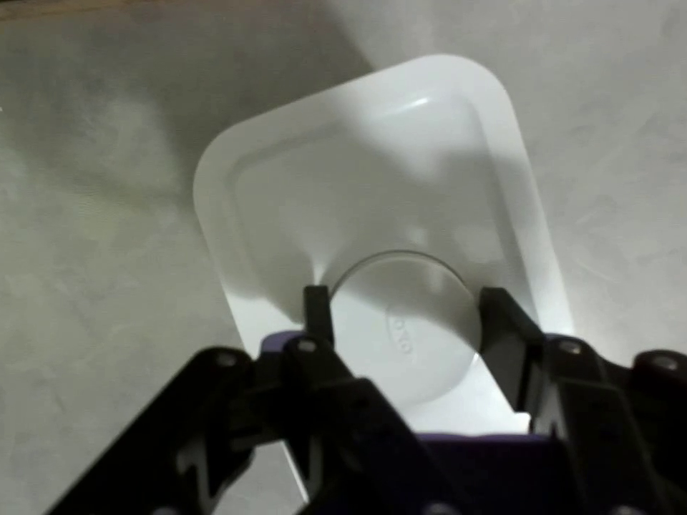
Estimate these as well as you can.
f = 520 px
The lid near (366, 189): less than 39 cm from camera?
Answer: yes
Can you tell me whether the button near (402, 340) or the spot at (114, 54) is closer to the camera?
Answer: the button near (402, 340)
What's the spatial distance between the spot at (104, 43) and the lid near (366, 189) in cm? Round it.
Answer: 22 cm
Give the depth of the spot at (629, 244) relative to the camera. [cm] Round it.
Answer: 34 cm
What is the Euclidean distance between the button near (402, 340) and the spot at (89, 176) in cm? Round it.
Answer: 25 cm
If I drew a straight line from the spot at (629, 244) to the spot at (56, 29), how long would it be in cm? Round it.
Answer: 38 cm
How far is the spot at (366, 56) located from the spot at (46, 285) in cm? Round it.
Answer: 26 cm
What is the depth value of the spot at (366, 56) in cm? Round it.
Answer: 32 cm
